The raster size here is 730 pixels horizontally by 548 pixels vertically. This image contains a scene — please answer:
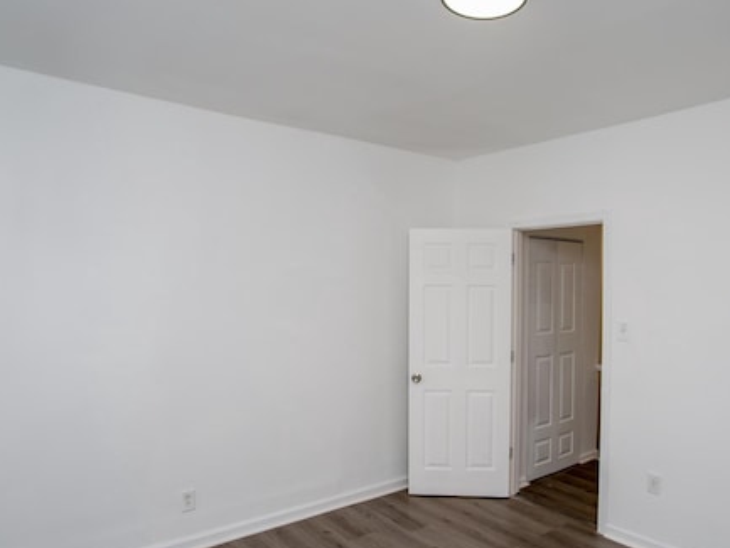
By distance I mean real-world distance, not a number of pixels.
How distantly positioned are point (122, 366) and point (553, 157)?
121 inches

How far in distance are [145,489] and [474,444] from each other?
87.4 inches

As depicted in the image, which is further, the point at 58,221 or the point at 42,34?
the point at 58,221

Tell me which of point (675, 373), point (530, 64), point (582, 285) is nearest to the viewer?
point (530, 64)

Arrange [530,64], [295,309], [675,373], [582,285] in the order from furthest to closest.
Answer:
[582,285] > [295,309] > [675,373] > [530,64]

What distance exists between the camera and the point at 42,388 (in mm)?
2841

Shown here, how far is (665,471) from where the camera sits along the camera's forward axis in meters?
2.90

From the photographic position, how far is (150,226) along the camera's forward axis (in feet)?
10.3

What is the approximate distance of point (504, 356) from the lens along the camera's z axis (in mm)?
3853

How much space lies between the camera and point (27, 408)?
2.81 metres

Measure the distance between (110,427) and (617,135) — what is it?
348 centimetres

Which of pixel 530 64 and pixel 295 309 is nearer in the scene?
pixel 530 64

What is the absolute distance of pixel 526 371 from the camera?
13.1ft

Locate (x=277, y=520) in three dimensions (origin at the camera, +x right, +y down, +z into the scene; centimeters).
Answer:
(-57, 163, 346)

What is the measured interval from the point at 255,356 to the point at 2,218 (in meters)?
1.48

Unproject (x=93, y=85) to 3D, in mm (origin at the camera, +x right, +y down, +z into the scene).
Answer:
(-1412, -989, 2993)

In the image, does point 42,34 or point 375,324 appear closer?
point 42,34

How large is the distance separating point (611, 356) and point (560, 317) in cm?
110

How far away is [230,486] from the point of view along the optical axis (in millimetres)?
3330

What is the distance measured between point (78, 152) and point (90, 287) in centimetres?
71

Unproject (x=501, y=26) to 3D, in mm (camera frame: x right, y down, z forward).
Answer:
(554, -993, 2093)

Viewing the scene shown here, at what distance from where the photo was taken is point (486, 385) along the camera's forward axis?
388cm

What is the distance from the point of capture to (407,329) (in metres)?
4.15
